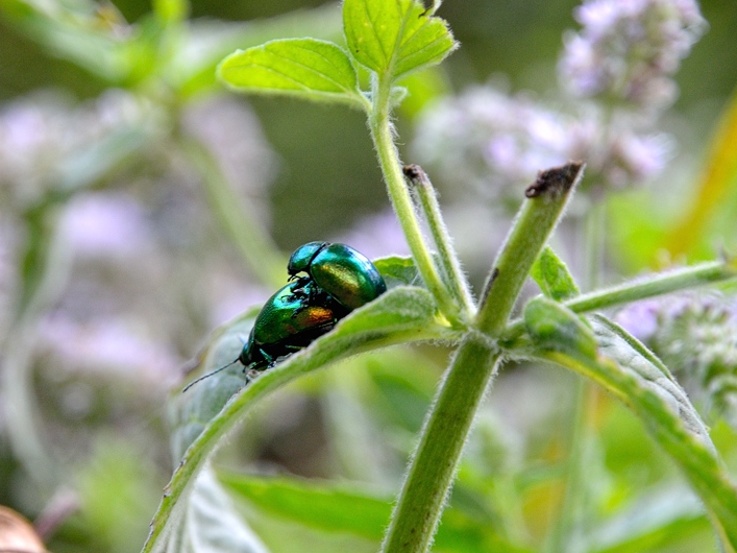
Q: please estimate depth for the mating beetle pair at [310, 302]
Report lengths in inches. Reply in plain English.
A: Looking through the camera, the mating beetle pair at [310, 302] is about 4.1in away.
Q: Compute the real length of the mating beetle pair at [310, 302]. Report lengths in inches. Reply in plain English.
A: Measured end to end, the mating beetle pair at [310, 302] is approximately 0.6in.
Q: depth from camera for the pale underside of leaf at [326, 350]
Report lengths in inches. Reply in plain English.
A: Seen from the camera, the pale underside of leaf at [326, 350] lies at a depth of 3.7in.
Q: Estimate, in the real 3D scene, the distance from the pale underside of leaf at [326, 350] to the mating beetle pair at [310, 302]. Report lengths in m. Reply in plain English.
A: The Euclidean distance from the pale underside of leaf at [326, 350] to the mating beetle pair at [310, 302] measures 0.011m.
